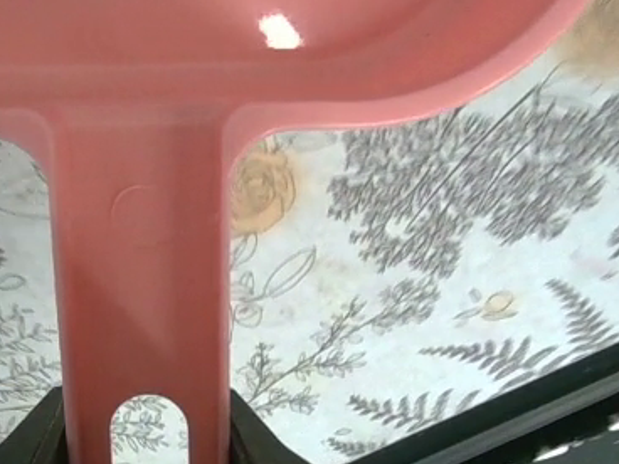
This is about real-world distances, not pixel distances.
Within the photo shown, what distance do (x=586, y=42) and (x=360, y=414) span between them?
131 mm

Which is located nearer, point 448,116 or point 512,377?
point 448,116

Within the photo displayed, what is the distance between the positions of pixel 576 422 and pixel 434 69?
19.8 centimetres

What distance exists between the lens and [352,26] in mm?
150

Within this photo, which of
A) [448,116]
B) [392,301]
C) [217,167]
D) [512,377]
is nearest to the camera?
[217,167]

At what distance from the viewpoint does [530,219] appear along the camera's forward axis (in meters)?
0.229

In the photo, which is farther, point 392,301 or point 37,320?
point 392,301

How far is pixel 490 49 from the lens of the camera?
0.394 feet

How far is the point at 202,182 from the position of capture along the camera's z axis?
10.7cm

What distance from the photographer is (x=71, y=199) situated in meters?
0.103

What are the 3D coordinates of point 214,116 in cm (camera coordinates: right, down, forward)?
(-1.4, -1.7, 10.6)

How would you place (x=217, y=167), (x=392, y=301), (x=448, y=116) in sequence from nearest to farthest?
(x=217, y=167) < (x=448, y=116) < (x=392, y=301)

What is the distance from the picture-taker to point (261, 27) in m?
0.149

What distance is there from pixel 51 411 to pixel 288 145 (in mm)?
108

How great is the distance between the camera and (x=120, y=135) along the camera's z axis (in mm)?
103

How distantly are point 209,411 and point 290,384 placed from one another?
0.132m

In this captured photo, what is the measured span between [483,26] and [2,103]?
0.078 meters

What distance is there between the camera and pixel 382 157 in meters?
0.210

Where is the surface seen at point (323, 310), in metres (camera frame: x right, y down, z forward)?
(0.004, 0.025, 0.230)

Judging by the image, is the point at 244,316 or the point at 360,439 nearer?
the point at 244,316

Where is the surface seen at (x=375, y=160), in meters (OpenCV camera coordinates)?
(0.017, -0.019, 0.210)

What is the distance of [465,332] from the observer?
0.245m
